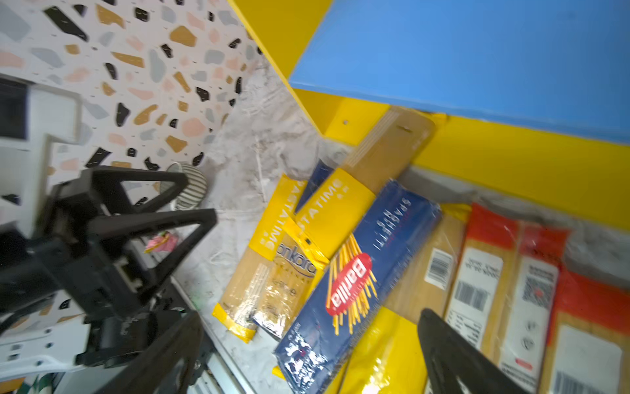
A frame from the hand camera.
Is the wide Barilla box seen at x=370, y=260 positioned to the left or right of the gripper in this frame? Right
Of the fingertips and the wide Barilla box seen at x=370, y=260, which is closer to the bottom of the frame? The fingertips
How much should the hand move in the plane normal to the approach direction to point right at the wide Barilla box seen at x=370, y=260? 77 mm to the right / 103 mm down
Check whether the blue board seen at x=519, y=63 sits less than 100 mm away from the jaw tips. No
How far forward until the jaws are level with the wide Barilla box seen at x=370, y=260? About 147 mm
